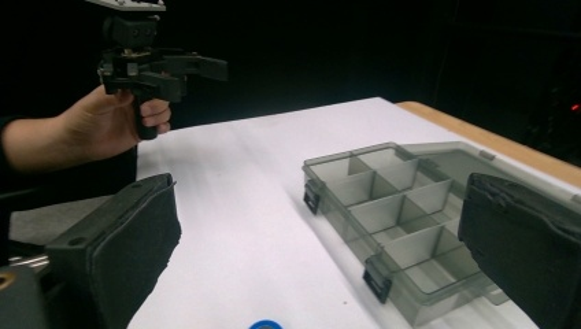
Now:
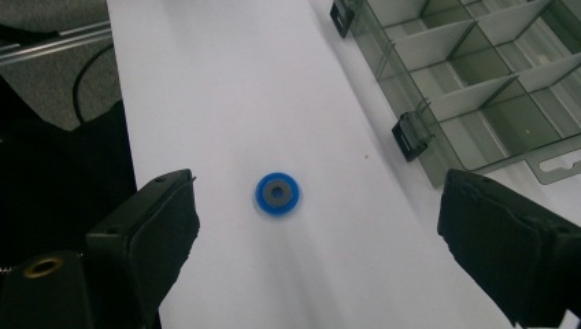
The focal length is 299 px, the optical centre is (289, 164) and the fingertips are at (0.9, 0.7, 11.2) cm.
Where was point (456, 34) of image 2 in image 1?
[395, 204]
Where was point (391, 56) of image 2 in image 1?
[350, 220]
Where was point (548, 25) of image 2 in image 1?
[459, 198]
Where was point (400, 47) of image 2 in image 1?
[356, 213]
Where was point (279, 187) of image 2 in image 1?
out of view
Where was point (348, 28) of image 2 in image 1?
[317, 207]
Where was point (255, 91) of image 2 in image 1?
[245, 254]
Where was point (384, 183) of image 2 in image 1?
[365, 326]
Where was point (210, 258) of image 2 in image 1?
out of view
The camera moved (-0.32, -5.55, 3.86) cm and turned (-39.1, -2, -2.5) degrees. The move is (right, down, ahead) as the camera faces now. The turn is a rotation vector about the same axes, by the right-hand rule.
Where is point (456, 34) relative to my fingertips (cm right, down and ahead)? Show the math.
Match in image 1: (395, 204)
Lens distortion: small
Corrected for the turn = (395, 204) rotated by (39.1, 2, 2.5) degrees = (428, -14)
Parallax in y = -14 - 34 = -48 px
Pixels from centre = -14 - 164 = -178 px
Depth = (focal length · move down - pixels from centre · move ahead) / parallax = (299 · (-5.55) - (-178) · 3.86) / (-48) = (-1659.45 - (-687.08)) / (-48) = -972.37 / (-48) = 20.3 cm
Right of the camera ≈ 11.5 cm
Down from the camera ≈ -8.9 cm
Offset = (right, down, depth) - fingertips = (11.5, -8.9, 20.3) - (0.9, 0.7, 11.2) = (10.6, -9.6, 9.1) cm
Is that point where the fingertips would close? no
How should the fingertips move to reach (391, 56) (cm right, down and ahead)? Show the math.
Match in image 1: (350, 220)
Lens distortion: small
Corrected for the turn = (350, 220) rotated by (39.1, 2, 2.5) degrees = (371, 5)
Parallax in y = 5 - 56 = -51 px
Pixels from centre = 5 - 164 = -159 px
Depth = (focal length · move down - pixels from centre · move ahead) / parallax = (299 · (-5.55) - (-159) · 3.86) / (-51) = (-1659.45 - (-613.74)) / (-51) = -1045.71 / (-51) = 20.5 cm
Right of the camera = (x - centre x) · depth / focal length = (391 - 289) · 20.5 / 299 = 7.0 cm
Down from the camera = (y - centre y) · depth / focal length = (56 - 164) · 20.5 / 299 = -7.4 cm
Offset = (right, down, depth) - fingertips = (7.0, -7.4, 20.5) - (0.9, 0.7, 11.2) = (6.1, -8.1, 9.3) cm
Is that point where the fingertips would close? no
